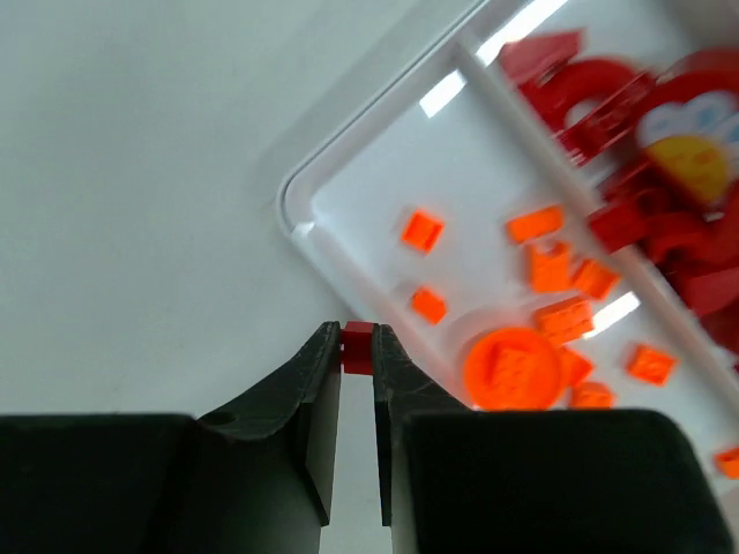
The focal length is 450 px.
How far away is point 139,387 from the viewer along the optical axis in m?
0.265

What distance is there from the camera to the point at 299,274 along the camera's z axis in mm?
241

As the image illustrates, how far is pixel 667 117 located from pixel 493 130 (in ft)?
0.228

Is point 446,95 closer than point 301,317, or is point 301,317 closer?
point 446,95

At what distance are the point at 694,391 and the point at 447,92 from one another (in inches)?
7.49

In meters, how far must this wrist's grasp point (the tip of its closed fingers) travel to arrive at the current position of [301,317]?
0.101

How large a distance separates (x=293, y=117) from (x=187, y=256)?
9.5 centimetres

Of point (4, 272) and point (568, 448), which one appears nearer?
point (568, 448)

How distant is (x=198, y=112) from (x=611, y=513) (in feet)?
0.818

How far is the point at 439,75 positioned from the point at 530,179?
6.4 cm

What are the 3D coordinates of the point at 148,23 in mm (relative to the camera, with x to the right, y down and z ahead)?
(-113, -131, 225)

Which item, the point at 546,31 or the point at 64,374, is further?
the point at 64,374

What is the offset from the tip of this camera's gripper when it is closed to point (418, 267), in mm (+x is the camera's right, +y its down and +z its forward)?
(29, -24, 78)

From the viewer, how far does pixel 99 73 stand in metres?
0.233

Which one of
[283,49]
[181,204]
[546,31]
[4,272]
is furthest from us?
[4,272]

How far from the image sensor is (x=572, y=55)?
18.8cm

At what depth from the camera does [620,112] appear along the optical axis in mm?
183

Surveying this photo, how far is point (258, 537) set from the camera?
6.0cm

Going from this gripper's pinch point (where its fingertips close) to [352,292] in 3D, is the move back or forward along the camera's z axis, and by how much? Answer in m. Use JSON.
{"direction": "forward", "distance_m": 0.073}

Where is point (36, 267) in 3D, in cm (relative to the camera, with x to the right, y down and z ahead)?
(-19.4, -0.9, 25.8)

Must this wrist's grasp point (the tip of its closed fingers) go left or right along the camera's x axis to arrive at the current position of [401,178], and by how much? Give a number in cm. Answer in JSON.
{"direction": "right", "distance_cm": 2.0}

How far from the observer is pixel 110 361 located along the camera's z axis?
264 mm

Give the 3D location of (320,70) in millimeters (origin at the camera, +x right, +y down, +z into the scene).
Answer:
(-26, -104, 220)

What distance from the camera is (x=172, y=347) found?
257 mm

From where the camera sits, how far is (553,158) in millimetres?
193

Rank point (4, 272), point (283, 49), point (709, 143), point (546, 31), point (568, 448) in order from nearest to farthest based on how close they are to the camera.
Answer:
1. point (568, 448)
2. point (709, 143)
3. point (546, 31)
4. point (283, 49)
5. point (4, 272)

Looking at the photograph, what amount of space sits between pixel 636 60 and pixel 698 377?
0.153 meters
